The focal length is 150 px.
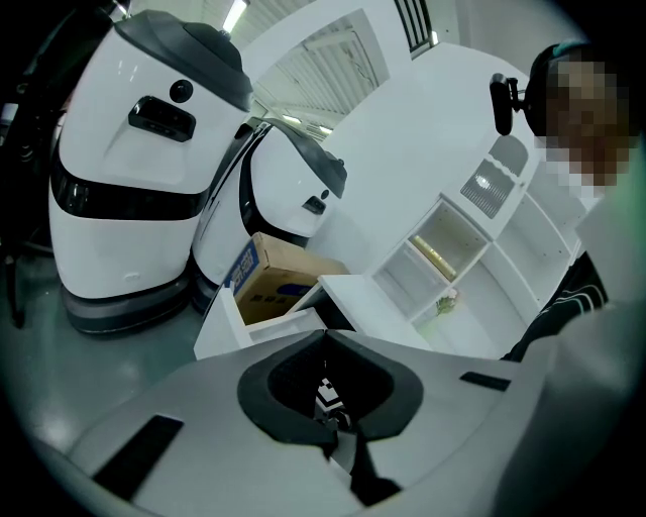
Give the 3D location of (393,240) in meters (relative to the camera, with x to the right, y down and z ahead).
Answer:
(0.425, -0.107, 0.886)

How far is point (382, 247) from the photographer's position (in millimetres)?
915

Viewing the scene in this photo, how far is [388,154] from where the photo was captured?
0.924 m

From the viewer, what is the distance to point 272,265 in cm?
41.5

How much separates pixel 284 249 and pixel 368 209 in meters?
0.698

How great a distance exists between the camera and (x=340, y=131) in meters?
1.138

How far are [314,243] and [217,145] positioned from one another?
878mm

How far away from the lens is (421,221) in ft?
1.978

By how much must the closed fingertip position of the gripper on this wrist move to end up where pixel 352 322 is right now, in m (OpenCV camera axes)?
(0.058, 0.094, 0.219)

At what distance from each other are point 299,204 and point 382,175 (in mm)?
675

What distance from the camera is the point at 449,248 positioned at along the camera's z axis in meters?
0.683

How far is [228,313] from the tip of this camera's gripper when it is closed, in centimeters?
13.5

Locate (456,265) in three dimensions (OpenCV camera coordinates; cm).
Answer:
(69.6, 3.6, 65.1)

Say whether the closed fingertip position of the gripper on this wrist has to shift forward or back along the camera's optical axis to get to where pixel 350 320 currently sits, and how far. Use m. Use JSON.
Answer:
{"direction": "forward", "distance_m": 0.222}

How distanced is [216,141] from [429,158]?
3.783 feet

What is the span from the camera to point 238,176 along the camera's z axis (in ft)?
1.839

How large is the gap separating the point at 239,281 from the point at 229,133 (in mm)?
482

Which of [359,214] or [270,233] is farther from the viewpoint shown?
[359,214]

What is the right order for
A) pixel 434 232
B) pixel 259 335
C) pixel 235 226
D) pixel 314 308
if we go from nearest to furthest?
pixel 259 335
pixel 314 308
pixel 235 226
pixel 434 232

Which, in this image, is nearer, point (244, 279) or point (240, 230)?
point (244, 279)

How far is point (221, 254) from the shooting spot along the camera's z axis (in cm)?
63.6

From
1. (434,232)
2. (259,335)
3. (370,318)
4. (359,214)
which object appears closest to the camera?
(259,335)

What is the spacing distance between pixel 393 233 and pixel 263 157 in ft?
2.640

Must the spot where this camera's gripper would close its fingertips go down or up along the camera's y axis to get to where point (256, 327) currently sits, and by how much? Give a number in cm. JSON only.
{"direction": "down", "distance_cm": 9.4}

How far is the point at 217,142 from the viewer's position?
0.333 metres

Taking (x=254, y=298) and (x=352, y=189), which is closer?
(x=254, y=298)

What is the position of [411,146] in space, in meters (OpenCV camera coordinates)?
(0.610, -0.779, 0.839)
